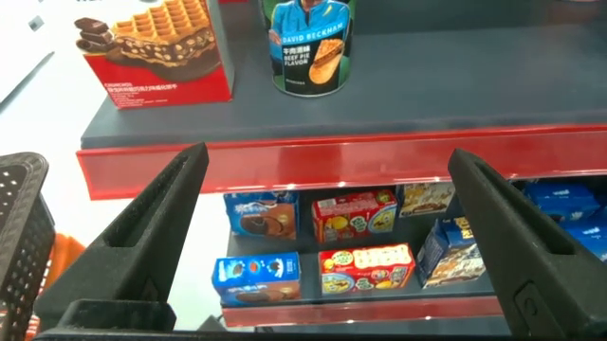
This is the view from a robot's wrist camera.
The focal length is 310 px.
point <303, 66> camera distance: 23 centimetres
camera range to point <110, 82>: 23 centimetres
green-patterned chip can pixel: <307, 43>
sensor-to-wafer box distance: 21 centimetres
